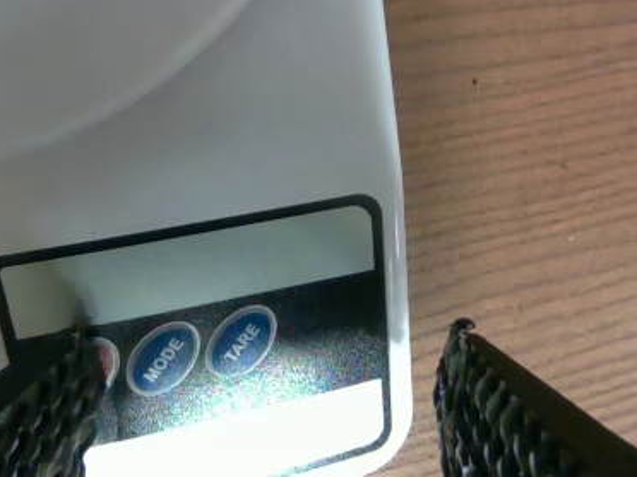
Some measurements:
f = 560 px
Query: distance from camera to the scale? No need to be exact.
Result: Approximately 9cm.
